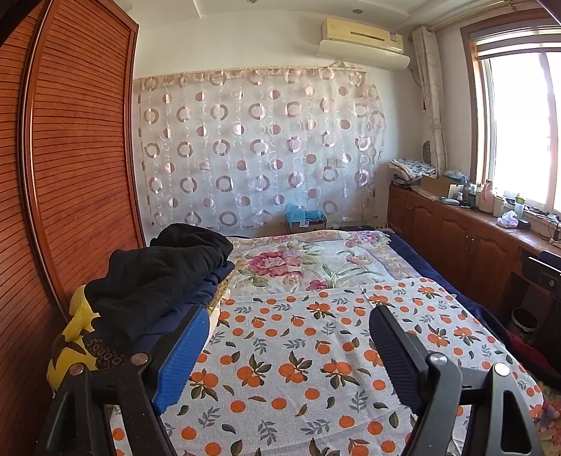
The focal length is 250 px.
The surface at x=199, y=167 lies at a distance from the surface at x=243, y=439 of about 7 ft.
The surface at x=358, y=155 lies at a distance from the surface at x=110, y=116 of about 6 ft.
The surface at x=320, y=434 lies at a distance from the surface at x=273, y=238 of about 4 ft.
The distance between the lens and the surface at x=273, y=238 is 5 ft.
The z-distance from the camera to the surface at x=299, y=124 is 6 ft.
